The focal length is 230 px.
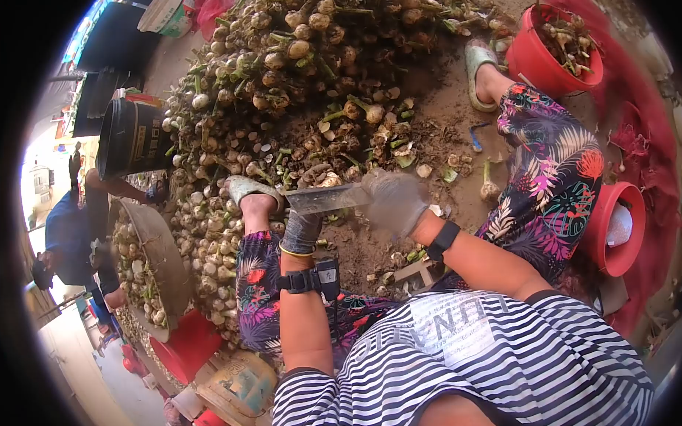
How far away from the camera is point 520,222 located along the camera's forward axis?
24.5cm

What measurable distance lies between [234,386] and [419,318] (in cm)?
94.2

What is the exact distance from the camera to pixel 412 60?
52.4 centimetres

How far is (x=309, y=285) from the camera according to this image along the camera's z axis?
13.87 inches

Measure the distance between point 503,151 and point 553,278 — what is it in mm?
427

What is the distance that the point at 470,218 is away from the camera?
574 millimetres

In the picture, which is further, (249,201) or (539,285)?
(249,201)

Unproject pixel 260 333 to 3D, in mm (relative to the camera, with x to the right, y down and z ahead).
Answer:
(-181, 258, 422)

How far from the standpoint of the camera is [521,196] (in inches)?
10.08

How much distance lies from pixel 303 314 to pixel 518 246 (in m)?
0.35

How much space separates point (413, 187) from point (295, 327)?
0.28 m

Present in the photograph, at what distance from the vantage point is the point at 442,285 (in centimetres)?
39.7

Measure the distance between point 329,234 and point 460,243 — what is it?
1.517ft

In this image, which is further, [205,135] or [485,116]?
[205,135]

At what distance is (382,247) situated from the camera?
660mm

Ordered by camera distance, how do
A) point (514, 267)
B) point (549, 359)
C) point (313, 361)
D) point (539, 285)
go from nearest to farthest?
point (549, 359), point (539, 285), point (514, 267), point (313, 361)

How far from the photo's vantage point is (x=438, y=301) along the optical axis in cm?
26.6

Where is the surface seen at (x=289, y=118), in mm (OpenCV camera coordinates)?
(-173, -306, 680)

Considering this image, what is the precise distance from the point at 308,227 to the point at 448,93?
0.54 metres

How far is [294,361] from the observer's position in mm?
291

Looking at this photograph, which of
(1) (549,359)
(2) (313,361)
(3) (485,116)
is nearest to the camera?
(1) (549,359)

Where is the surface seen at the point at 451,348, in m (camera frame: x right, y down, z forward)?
(0.114, 0.145, 0.188)

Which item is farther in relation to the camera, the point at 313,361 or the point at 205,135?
the point at 205,135
